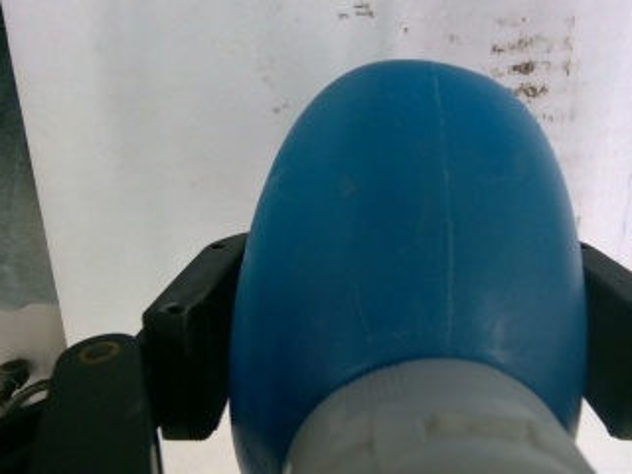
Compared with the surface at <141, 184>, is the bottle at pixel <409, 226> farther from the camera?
no
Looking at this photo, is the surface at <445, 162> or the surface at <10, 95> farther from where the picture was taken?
the surface at <10, 95>
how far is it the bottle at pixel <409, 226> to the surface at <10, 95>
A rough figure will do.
36 centimeters
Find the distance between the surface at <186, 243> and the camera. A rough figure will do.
23 centimeters
